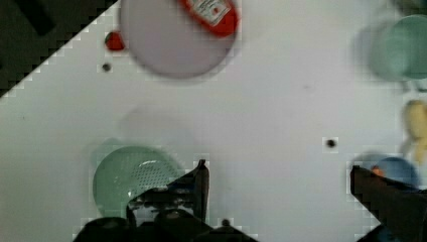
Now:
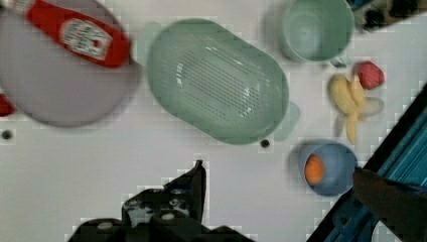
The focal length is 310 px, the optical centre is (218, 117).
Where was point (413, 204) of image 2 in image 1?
on the gripper
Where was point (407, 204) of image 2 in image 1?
on the gripper
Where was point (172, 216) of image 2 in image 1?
on the gripper
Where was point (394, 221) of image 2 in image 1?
on the gripper
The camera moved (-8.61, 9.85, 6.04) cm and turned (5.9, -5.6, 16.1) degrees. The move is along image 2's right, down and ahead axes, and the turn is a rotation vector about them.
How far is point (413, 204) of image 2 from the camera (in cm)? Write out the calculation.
Match in image 1: it moves with the camera, so can't triangulate
Estimated depth: about 12.1 cm
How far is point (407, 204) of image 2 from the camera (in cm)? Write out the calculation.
Match in image 1: it moves with the camera, so can't triangulate
Estimated depth: about 12.4 cm
